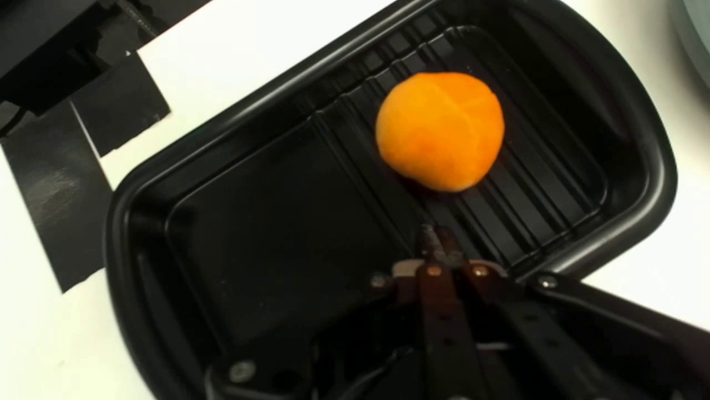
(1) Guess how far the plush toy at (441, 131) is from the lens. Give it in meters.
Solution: 0.168 meters
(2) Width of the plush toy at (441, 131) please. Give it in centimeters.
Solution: 5.7 centimeters
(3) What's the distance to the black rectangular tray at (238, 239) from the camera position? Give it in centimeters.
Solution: 21.3 centimeters
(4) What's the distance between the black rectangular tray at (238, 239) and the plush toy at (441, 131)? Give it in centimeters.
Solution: 11.7 centimeters
